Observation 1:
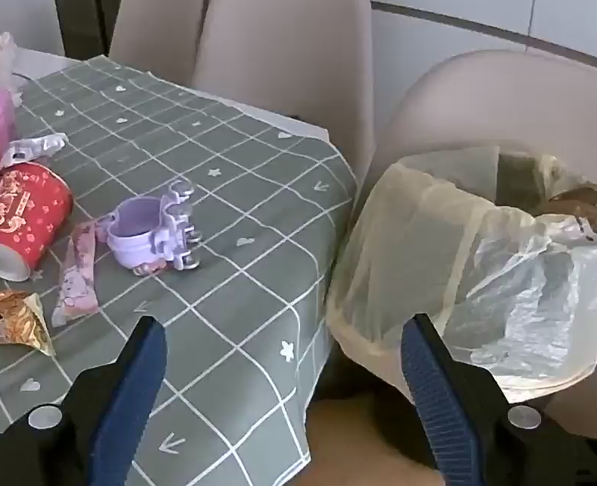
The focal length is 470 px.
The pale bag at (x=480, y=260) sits 11.0 inches from the camera.
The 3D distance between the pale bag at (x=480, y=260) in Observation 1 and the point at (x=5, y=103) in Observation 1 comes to 18.3 inches.
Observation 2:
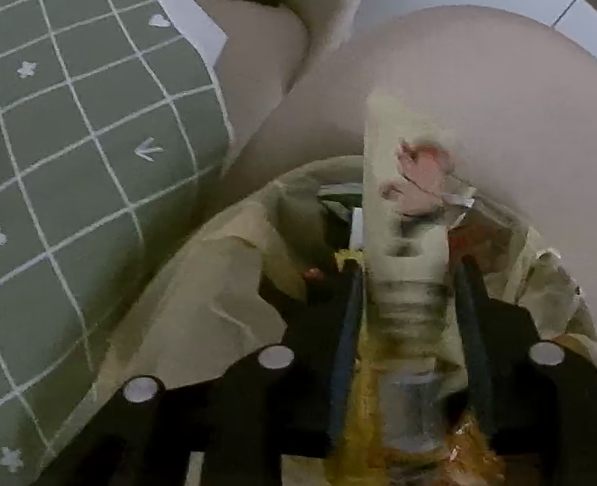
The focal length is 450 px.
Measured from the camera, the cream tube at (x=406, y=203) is 4.6 inches away.
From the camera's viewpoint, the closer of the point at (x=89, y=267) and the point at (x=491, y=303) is the point at (x=491, y=303).
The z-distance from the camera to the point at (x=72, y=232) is 8.0 inches.
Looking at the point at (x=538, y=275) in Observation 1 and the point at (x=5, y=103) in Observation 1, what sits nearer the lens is the point at (x=538, y=275) in Observation 1.
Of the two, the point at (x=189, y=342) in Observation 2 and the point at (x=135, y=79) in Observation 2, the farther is the point at (x=135, y=79) in Observation 2.
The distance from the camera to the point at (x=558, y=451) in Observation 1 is 2.6 inches.
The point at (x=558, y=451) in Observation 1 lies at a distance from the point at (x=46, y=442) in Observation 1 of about 3.4 inches.
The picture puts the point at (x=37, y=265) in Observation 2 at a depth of 7.6 inches.
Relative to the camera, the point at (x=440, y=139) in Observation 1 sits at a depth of 17.8 inches.
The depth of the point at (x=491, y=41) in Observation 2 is 8.2 inches.
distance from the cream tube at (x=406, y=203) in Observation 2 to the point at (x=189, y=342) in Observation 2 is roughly 3.8 inches
